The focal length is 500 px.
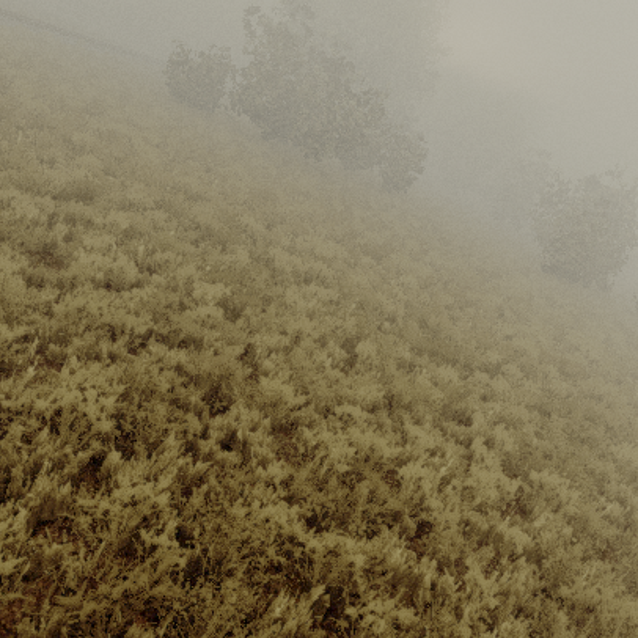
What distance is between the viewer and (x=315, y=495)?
17.0 feet

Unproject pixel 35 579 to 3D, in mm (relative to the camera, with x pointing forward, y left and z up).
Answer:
(3972, 1909, -1740)

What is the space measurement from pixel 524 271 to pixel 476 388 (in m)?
16.8

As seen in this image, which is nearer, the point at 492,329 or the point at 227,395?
the point at 227,395

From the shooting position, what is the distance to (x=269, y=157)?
920 inches

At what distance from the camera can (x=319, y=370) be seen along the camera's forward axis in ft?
25.3

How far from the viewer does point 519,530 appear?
5.87 meters

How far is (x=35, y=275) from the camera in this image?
689 centimetres

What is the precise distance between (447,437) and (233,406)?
3.29 metres

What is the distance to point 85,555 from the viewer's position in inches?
167

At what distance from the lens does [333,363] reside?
7993 mm

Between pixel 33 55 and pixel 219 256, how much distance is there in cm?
2036

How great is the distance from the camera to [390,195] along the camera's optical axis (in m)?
30.7

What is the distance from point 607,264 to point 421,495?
85.6 ft

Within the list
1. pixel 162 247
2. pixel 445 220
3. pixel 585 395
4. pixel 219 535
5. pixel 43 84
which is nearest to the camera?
pixel 219 535

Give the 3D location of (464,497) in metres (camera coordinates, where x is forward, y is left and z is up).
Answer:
(6.11, -1.75, -2.07)

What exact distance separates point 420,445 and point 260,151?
802 inches

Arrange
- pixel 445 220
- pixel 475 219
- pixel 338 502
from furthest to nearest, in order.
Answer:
1. pixel 475 219
2. pixel 445 220
3. pixel 338 502

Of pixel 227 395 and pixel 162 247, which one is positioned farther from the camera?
pixel 162 247

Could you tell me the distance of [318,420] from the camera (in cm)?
652

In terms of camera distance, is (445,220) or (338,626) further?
(445,220)

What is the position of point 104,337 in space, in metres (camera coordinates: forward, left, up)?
(6.07, 2.38, -0.15)
